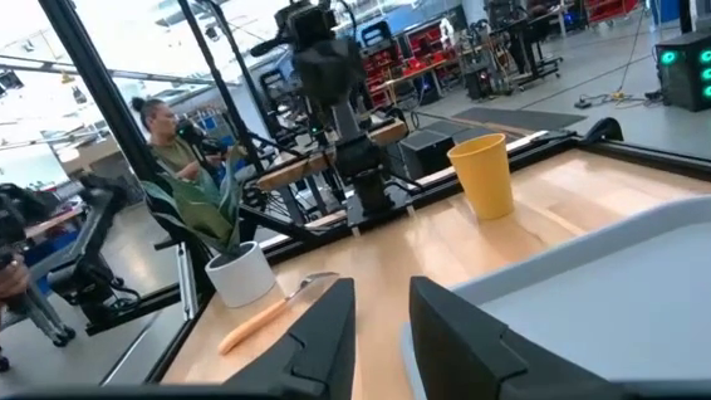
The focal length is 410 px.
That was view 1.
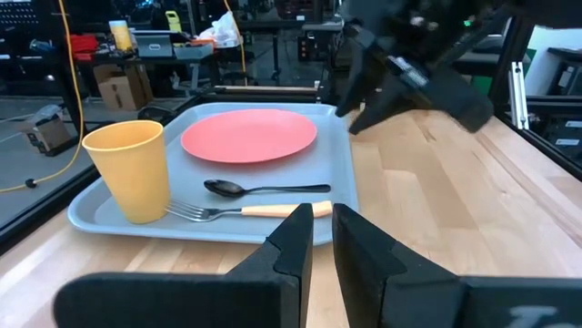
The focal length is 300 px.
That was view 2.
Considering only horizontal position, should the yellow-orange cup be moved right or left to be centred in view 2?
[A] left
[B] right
[B] right
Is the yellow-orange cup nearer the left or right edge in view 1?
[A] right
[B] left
[A] right
